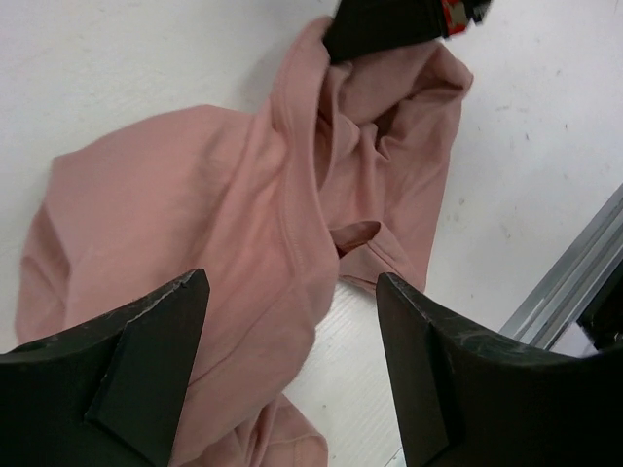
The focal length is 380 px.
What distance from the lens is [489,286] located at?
332mm

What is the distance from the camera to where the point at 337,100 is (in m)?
0.235

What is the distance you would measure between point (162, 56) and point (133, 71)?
0.023m

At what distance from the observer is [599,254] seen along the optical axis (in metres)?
0.370

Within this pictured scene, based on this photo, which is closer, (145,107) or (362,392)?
(145,107)

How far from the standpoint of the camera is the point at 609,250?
0.374 metres

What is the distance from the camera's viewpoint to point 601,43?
1.298 ft

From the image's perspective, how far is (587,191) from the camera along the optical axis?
37.3 cm

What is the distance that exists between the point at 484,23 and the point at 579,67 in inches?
4.65

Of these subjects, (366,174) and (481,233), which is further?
(481,233)

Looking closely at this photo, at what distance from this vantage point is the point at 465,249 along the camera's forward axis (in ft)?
1.079

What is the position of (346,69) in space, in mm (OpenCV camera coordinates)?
(27, -106, 241)

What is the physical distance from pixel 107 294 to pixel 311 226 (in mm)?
104

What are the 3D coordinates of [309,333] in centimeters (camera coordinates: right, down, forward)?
(0.3, 5.1, 20.1)

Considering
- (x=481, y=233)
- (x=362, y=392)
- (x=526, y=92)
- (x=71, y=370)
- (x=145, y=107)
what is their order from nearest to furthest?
1. (x=71, y=370)
2. (x=145, y=107)
3. (x=362, y=392)
4. (x=481, y=233)
5. (x=526, y=92)

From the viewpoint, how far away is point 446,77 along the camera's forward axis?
0.873 feet

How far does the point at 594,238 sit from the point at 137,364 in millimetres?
428

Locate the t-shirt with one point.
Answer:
(195, 195)
